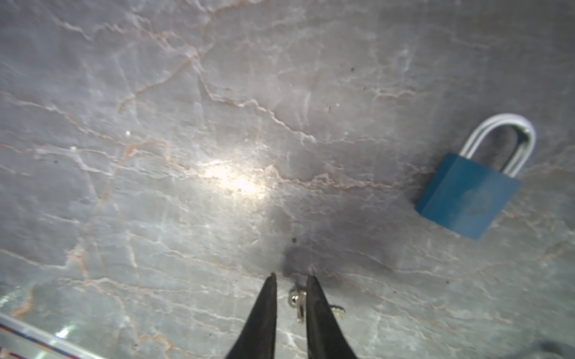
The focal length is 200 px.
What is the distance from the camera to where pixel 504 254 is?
0.086 metres

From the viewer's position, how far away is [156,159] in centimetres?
9.7

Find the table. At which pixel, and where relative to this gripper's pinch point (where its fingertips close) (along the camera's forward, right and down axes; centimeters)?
(156, 124), offset (-0.2, -6.0, -7.1)

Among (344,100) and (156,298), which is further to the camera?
(156,298)

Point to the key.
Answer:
[299,306]

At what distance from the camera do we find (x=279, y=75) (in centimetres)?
7.9

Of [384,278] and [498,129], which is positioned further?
[384,278]

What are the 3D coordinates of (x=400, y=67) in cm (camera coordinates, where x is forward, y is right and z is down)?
(7.3, 4.0, -3.6)

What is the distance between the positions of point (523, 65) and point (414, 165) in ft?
0.147

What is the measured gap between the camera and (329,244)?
0.317 feet

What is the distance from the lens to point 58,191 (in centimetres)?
11.1

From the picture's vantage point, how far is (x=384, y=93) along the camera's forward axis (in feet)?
0.249

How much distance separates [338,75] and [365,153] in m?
0.031

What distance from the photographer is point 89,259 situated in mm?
122

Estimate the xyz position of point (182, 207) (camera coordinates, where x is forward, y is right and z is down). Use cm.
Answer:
(10.2, -5.5, 1.6)

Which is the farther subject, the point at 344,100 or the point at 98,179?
the point at 98,179

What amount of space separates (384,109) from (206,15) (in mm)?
76

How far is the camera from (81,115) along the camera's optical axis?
3.78 inches

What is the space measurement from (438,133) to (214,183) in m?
0.096
